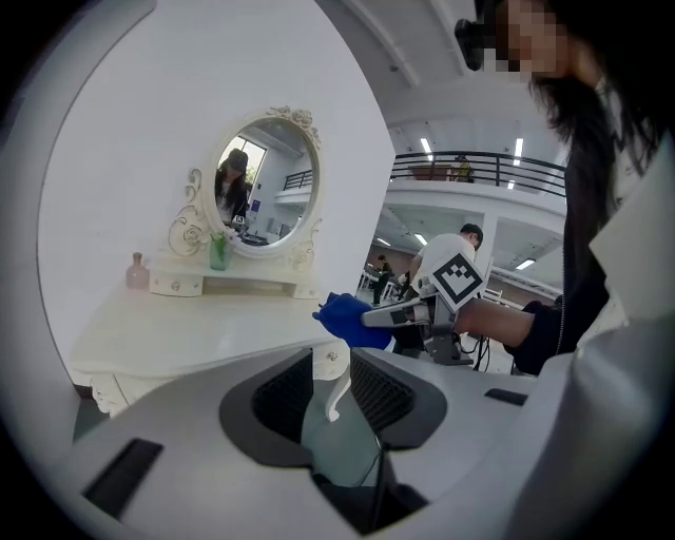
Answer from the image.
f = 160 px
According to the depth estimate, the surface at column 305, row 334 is 465 millimeters from the camera.
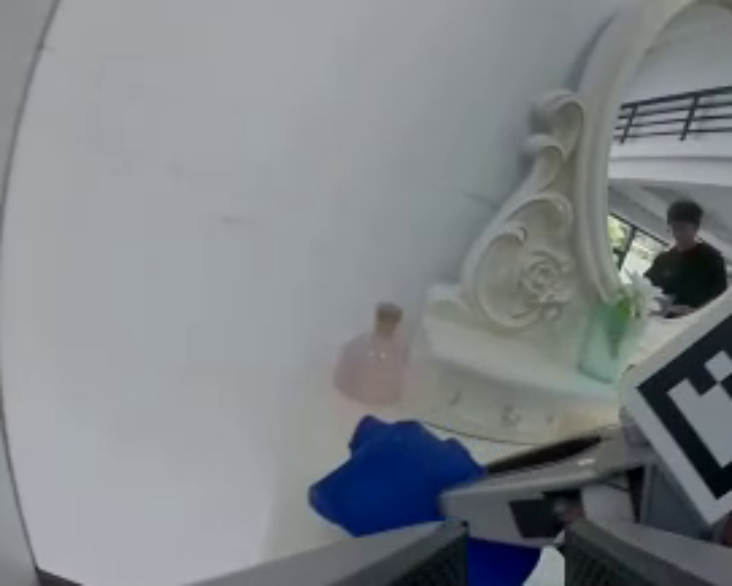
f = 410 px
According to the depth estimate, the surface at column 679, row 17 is 407 millimeters from the camera.
